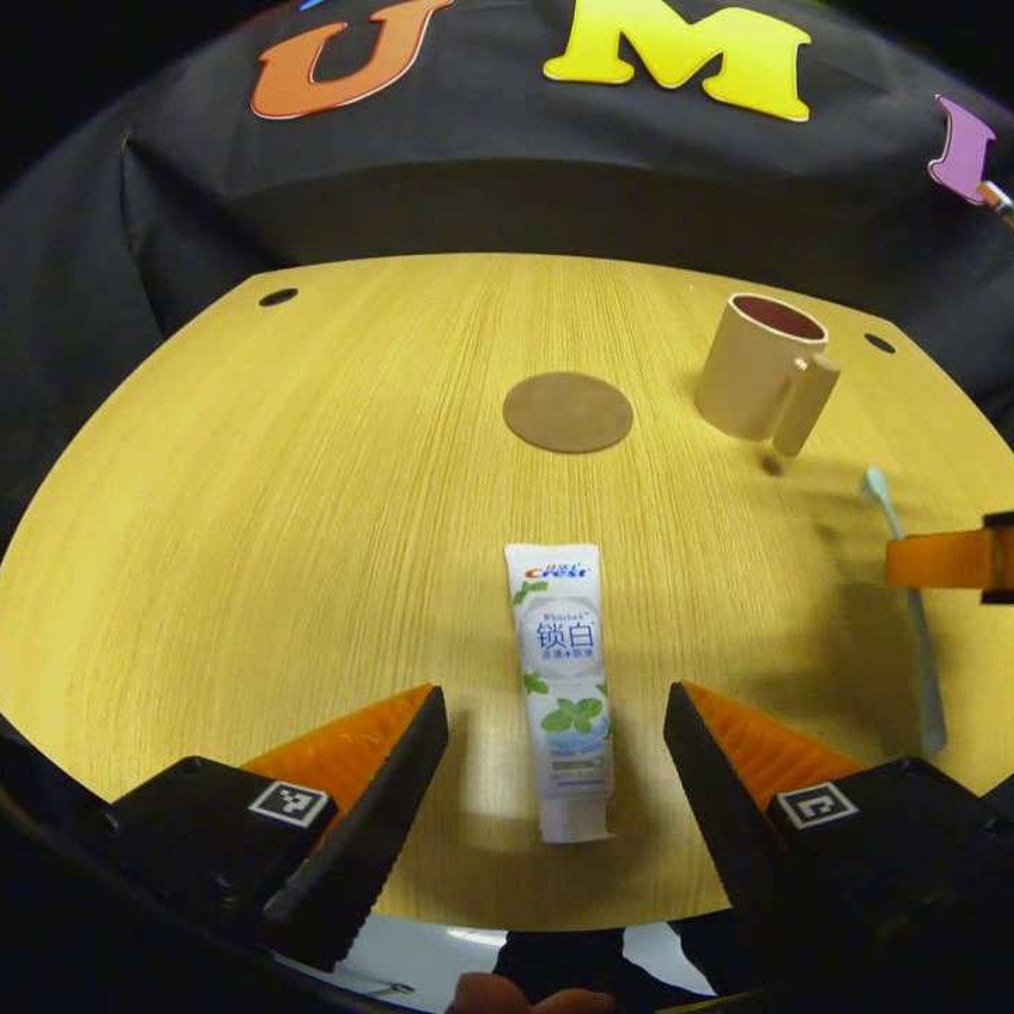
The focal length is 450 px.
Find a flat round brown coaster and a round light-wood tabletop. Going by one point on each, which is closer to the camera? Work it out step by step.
Flat round brown coaster: pixel (568, 411), depth ≈ 30.9 cm
Round light-wood tabletop: pixel (233, 564), depth ≈ 20.9 cm
Comparison: 20.9 < 30.9
Closer: round light-wood tabletop
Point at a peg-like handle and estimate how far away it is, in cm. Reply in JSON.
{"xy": [806, 406], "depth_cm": 23.6}
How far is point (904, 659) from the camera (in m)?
0.206
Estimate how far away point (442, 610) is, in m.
0.212
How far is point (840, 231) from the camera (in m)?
0.429
